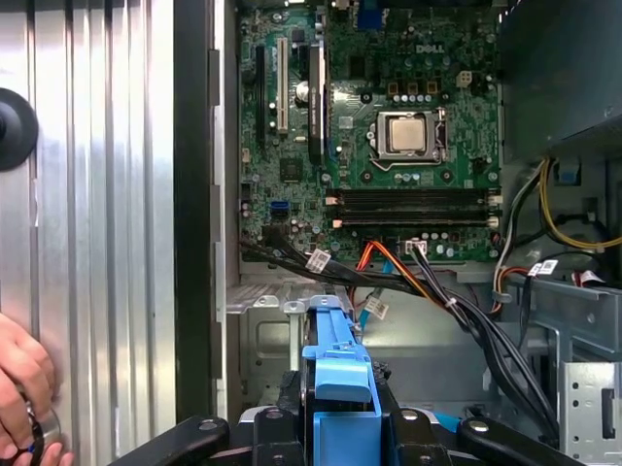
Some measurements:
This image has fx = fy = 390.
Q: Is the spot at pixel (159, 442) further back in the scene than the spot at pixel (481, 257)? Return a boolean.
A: false
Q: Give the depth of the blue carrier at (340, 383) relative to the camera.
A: 11.4 cm
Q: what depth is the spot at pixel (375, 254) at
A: 34.1 cm
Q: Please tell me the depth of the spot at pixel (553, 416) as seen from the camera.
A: 25.0 cm
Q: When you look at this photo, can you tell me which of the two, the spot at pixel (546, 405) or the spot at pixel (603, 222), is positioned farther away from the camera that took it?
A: the spot at pixel (603, 222)
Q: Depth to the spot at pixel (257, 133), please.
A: 36.4 cm
